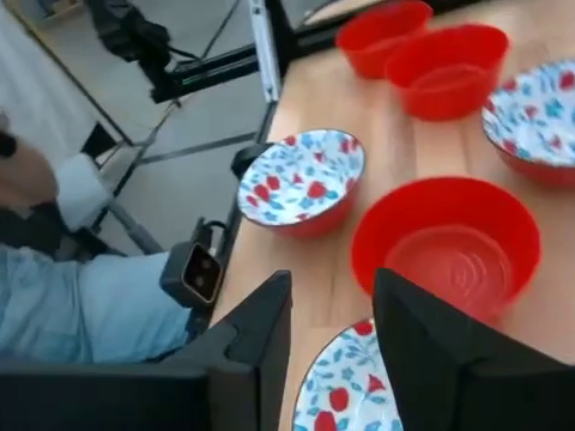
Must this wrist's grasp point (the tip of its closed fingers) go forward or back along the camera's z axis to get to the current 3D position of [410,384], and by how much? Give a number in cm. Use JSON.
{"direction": "back", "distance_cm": 2.9}

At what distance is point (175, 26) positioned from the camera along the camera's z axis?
12.257 ft

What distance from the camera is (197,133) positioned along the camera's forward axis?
2.50 metres

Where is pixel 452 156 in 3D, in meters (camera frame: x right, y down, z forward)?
(0.153, -0.055, 0.358)

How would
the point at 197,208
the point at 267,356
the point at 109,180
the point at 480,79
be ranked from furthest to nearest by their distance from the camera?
the point at 109,180, the point at 197,208, the point at 480,79, the point at 267,356

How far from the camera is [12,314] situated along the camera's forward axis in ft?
1.94

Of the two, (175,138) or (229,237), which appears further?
(175,138)

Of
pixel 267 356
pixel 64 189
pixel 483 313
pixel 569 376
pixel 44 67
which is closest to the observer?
pixel 569 376

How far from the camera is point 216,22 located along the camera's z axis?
3.46m

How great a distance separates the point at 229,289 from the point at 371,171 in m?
0.18

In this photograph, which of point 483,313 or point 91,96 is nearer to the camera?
point 483,313

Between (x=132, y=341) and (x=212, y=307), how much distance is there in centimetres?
43.2

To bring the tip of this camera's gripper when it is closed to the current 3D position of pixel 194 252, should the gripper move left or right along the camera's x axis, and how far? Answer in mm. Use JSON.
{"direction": "left", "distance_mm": 94}

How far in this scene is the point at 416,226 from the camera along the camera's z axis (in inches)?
12.35

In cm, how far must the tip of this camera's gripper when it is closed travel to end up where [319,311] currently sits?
20.5

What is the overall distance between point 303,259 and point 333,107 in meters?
0.23

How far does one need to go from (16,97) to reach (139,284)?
1.94 m

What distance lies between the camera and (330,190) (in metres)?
0.38

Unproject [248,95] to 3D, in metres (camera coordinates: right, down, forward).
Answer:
(-0.257, -0.796, 2.569)

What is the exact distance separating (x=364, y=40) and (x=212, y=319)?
415 mm

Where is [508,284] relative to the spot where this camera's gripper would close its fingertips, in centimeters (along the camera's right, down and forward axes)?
(13.6, 2.7, 14.8)

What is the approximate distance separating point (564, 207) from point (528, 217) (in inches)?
2.54

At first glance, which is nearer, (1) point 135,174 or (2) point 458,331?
(2) point 458,331

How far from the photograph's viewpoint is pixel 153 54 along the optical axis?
2.197ft

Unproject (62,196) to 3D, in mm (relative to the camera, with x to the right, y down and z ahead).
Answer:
(-445, -37, 768)

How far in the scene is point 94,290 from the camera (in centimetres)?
72.5

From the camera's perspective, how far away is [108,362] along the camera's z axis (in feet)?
2.30
